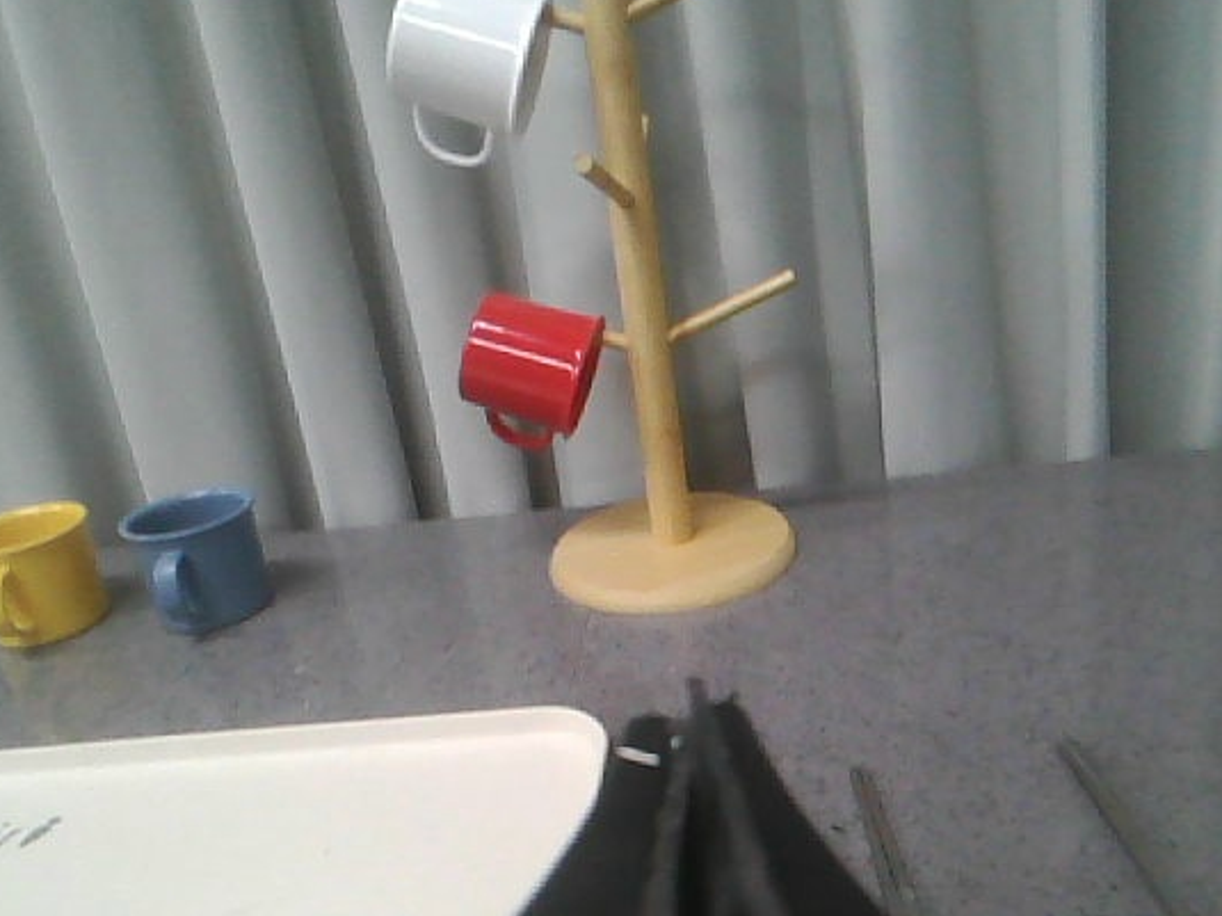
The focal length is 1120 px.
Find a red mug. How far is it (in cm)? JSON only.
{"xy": [528, 362], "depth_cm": 60.8}
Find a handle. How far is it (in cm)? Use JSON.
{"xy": [5, 617], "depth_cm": 65.7}
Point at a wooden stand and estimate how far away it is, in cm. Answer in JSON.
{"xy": [674, 549], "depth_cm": 67.0}
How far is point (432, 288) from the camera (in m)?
0.737
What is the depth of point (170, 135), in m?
0.723
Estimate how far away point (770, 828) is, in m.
0.088
